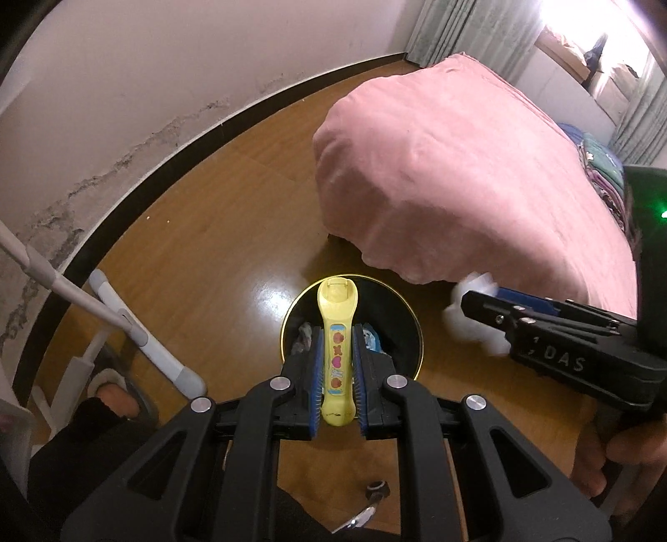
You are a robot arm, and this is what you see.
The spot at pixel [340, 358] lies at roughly 108 millimeters from the camera.
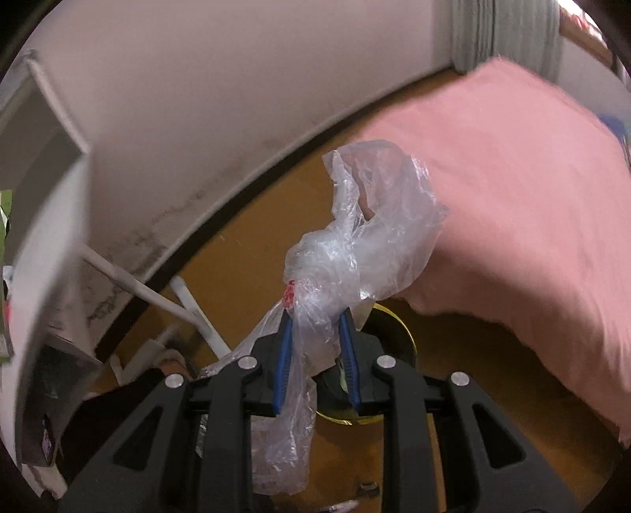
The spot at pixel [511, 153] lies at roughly 409 millimeters from the camera.
